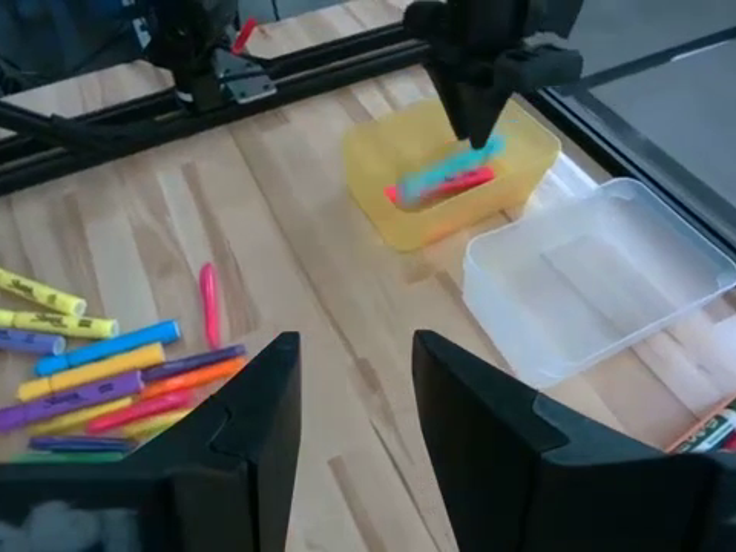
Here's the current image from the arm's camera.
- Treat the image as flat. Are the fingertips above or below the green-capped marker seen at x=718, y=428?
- Above.
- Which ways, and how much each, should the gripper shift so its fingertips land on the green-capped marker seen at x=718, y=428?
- Right 282 millimeters, down 179 millimeters and forward 205 millimeters.
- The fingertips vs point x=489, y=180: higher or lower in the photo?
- Lower.
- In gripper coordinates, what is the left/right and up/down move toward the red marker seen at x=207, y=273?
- Left 116 millimeters and down 112 millimeters.
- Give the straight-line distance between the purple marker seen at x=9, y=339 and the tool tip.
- Approx. 428 millimeters.
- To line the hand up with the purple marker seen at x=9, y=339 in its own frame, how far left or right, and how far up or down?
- Left 279 millimeters and down 150 millimeters.
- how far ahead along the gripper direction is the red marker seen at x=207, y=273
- Approx. 348 millimeters.
